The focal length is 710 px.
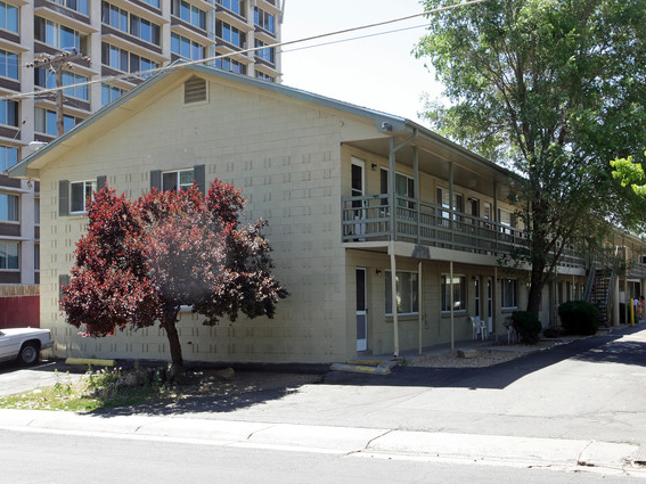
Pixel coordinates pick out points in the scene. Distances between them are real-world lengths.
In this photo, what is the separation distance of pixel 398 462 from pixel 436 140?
11.2 metres

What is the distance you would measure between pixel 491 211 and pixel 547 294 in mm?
8065

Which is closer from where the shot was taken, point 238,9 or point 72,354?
point 72,354

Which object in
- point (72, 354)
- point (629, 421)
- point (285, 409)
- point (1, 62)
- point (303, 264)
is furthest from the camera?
point (1, 62)

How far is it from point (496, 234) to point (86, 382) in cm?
1452

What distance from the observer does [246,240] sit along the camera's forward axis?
15924mm

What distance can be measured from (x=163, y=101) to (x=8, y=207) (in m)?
26.0

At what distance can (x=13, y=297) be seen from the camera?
24.1 metres

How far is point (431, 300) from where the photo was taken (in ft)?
74.2

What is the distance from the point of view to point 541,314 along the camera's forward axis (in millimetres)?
34494

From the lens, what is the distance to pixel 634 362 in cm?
1849

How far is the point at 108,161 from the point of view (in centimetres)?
2155

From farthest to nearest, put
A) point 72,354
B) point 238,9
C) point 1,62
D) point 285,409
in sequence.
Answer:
point 238,9, point 1,62, point 72,354, point 285,409

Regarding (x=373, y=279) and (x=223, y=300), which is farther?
(x=373, y=279)

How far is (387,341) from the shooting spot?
19.8m

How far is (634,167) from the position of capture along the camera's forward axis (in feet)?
55.3

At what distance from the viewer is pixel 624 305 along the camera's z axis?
3896cm

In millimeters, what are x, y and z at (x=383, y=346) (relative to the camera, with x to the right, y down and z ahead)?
(1657, 2873, 19539)

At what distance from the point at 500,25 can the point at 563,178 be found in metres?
5.50

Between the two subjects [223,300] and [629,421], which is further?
[223,300]

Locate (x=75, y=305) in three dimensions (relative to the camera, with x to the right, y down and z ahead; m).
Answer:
(-5.09, 1.31, 14.81)

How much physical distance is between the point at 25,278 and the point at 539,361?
3387cm

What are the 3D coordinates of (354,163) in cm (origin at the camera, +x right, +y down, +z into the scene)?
(85, -210, 1900)
